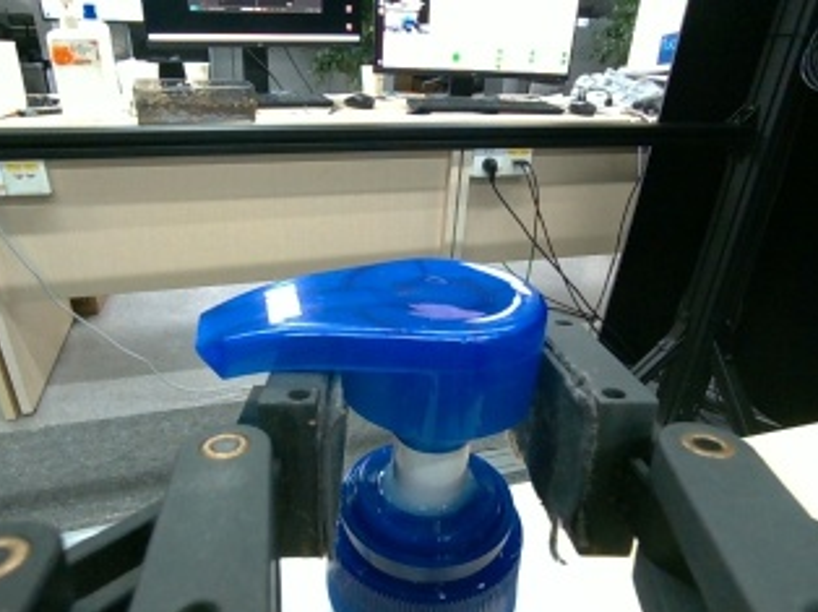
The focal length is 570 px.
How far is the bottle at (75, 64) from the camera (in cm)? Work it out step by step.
True size ≈ 12.3 cm
Endpoints: (52, 69), (113, 57)
Apparent size = √((113 - 52)² + (69 - 57)²) = 62 px
Distance = focal length × true size / apparent size = 570 × 12.3 / 62 = 113.1 cm
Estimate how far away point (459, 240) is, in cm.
155.7
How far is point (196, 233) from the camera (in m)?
1.400
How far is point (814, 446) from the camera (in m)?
0.480
